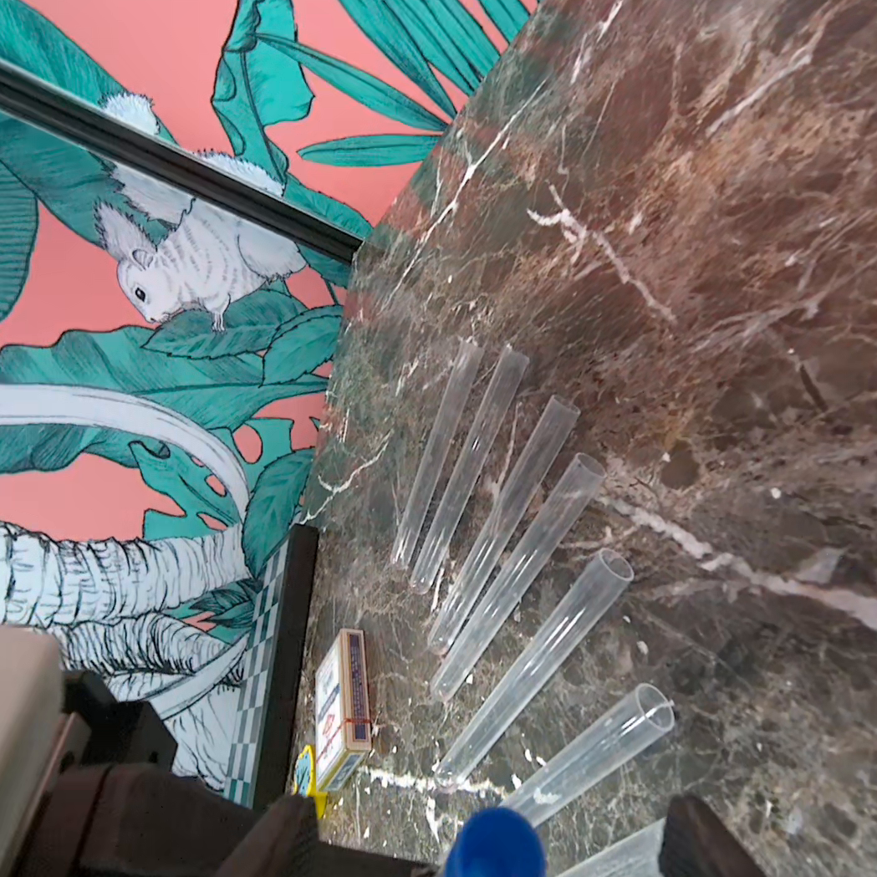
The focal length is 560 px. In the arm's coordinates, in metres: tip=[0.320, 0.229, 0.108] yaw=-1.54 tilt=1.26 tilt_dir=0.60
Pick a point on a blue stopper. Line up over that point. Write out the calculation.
Blue stopper: pixel (496, 867)
Where the gripper would land: (820, 808)
Gap right in the image ≈ -0.006 m
Gap up in the image ≈ -0.009 m
Image right, in the arm's axes = (cos(yaw), sin(yaw)) = (cos(-1.54), sin(-1.54)) = (0.031, -1.000)
Image up, in the arm's axes = (-sin(yaw), cos(yaw)) = (1.000, 0.031)
Move = gap right × image right + gap up × image up = -0.006 × (0.031, -1.000) + (-0.009) × (1.000, 0.031) = (-0.009, 0.006) m
New position = tip + move = (0.320, 0.229) + (-0.009, 0.006) = (0.311, 0.235) m
Distance to move = √((-0.009)² + 0.006²) = 0.011 m
Already lined up (within 0.02 m)? 0.011 < 0.02, so yes
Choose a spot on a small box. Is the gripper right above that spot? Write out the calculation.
Small box: pixel (345, 728)
Where the gripper would land: (820, 808)
Gap right in the image ≈ -0.299 m
Gap up in the image ≈ 0.036 m
Image right, in the arm's axes = (cos(yaw), sin(yaw)) = (cos(-1.54), sin(-1.54)) = (0.031, -1.000)
Image up, in the arm's axes = (-sin(yaw), cos(yaw)) = (1.000, 0.031)
Move = gap right × image right + gap up × image up = -0.299 × (0.031, -1.000) + 0.036 × (1.000, 0.031) = (0.027, 0.300) m
New position = tip + move = (0.320, 0.229) + (0.027, 0.300) = (0.347, 0.529) m
Distance to move = √(0.027² + 0.300²) = 0.301 m
Lined up (within 0.02 m)? 0.301 ≥ 0.02, so no
